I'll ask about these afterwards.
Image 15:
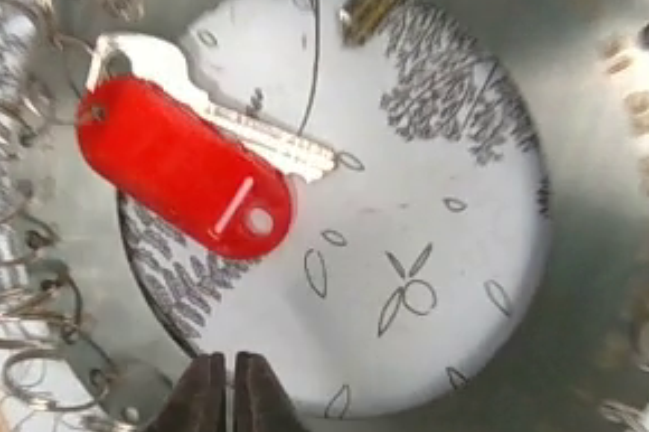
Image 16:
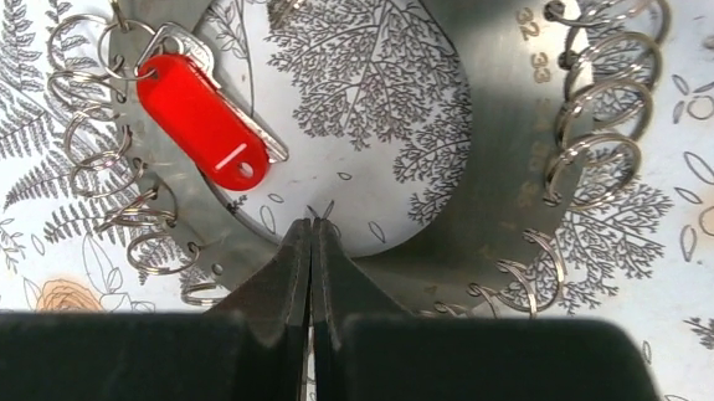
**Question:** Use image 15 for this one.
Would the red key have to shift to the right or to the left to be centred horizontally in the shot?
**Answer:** right

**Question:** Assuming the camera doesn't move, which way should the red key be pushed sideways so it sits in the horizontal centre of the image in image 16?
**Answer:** right

